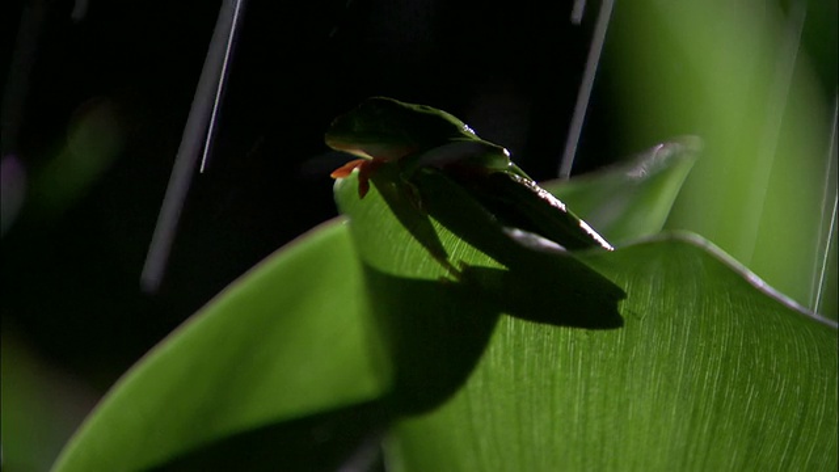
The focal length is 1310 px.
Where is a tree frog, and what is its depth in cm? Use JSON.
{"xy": [454, 160], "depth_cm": 23.3}
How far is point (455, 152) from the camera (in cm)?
23.4
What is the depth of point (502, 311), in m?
0.227
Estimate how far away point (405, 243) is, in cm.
24.5
